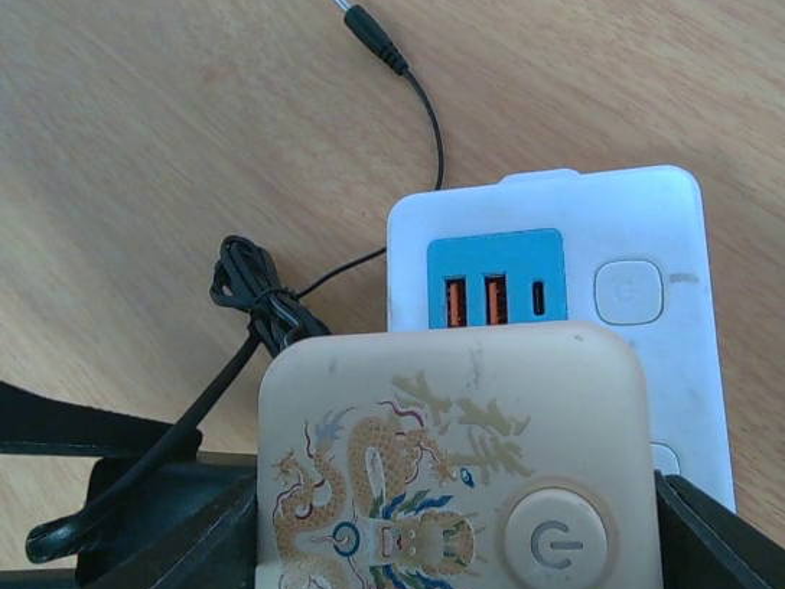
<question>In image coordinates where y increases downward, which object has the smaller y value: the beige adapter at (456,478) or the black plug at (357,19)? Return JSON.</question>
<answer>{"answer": "the black plug"}</answer>
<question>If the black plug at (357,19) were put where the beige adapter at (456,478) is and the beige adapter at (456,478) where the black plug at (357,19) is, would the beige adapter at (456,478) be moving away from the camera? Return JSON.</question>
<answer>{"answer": "yes"}</answer>
